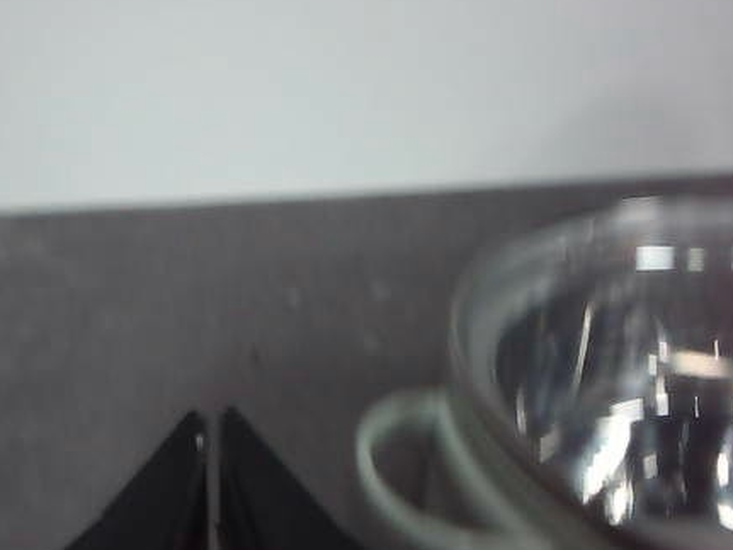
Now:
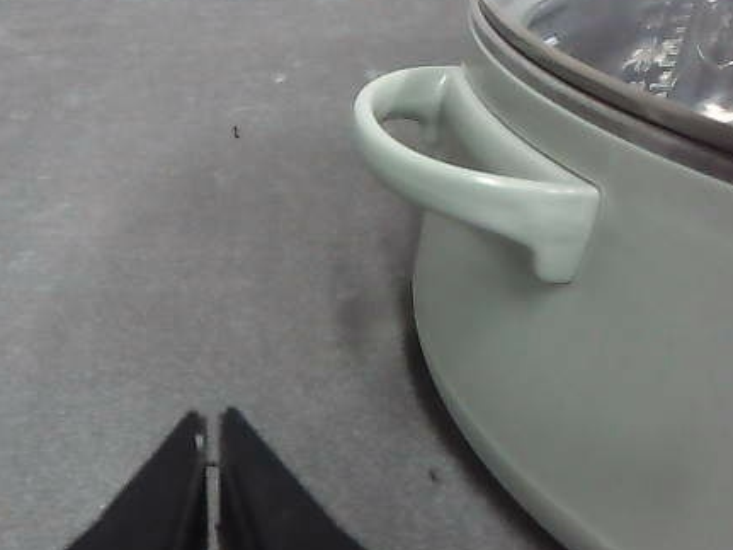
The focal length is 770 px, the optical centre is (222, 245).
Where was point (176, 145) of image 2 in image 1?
[201, 374]
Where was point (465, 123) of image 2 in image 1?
[448, 459]
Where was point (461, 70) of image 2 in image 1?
[446, 401]
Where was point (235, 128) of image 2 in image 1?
[255, 354]
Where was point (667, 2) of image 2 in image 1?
[622, 299]
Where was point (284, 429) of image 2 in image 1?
out of view
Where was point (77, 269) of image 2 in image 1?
hidden
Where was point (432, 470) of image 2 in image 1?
out of view
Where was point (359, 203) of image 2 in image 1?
hidden
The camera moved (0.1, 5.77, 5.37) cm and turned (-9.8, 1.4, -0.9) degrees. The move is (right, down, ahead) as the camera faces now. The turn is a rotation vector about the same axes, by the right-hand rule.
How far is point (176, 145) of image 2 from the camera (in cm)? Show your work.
Same point in image 1: (201, 374)
Lens distortion: small
Corrected for the turn = (201, 374) rotated by (9.8, -1.4, 0.9) degrees = (182, 241)
Parallax in y = 241 - 145 = 96 px
Pixels from centre = 241 - 245 = -4 px
Depth = (focal length * move down - pixels from centre * move ahead) / parallax = (770 * 5.77 - (-4) * 5.37) / 96 = (4442.9 - (-21.48)) / 96 = 4464.38 / 96 = 46.5 cm
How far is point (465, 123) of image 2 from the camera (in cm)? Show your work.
Same point in image 1: (448, 459)
Lens distortion: small
Corrected for the turn = (448, 459) rotated by (9.8, -1.4, 0.9) degrees = (419, 325)
Parallax in y = 325 - 123 = 202 px
Pixels from centre = 325 - 245 = 80 px
Depth = (focal length * move down - pixels from centre * move ahead) / parallax = (770 * 5.77 - 80 * 5.37) / 202 = (4442.9 - 429.6) / 202 = 4013.3 / 202 = 19.9 cm
